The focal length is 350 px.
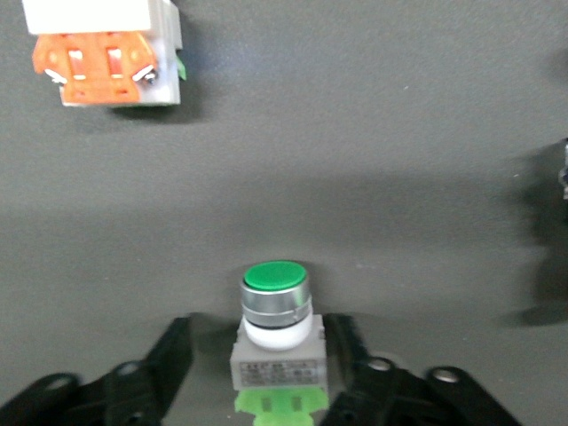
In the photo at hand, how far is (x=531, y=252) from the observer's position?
0.145m

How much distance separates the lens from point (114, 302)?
15.7 cm

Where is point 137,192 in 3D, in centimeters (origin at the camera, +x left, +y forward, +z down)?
(6.2, 14.3, -1.0)

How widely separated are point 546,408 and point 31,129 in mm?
264

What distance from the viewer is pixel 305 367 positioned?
0.433 ft

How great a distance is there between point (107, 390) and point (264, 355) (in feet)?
0.178

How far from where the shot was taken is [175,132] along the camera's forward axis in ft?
0.446

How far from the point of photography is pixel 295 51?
0.127 meters

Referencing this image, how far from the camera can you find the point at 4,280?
0.510 ft

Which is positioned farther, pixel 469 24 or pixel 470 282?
pixel 470 282

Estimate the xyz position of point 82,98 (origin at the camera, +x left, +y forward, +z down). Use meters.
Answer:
(0.064, 0.107, -0.037)

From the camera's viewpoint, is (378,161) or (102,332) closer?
(378,161)

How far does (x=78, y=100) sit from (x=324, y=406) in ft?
0.464

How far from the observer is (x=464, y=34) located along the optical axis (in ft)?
0.406

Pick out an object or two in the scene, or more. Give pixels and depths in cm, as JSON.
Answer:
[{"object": "green button", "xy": [274, 280], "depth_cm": 13.4}]

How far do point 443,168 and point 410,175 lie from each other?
1.3 centimetres

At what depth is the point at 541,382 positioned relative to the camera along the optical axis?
162mm

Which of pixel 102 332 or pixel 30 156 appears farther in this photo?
pixel 102 332
